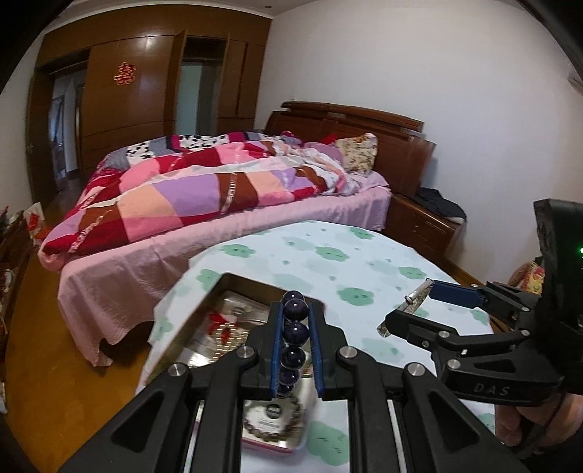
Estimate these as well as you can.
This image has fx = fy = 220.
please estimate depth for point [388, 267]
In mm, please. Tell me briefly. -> Estimated at 435 mm.
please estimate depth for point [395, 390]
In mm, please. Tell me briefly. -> Estimated at 61 mm.
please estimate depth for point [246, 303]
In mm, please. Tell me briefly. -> Estimated at 305 mm.
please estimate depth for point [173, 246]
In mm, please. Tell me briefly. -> Estimated at 667 mm.
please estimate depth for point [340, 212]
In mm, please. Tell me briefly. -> Estimated at 1155 mm.
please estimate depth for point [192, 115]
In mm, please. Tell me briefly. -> Estimated at 2940 mm.
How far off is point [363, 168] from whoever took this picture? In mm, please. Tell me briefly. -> 1449 mm.
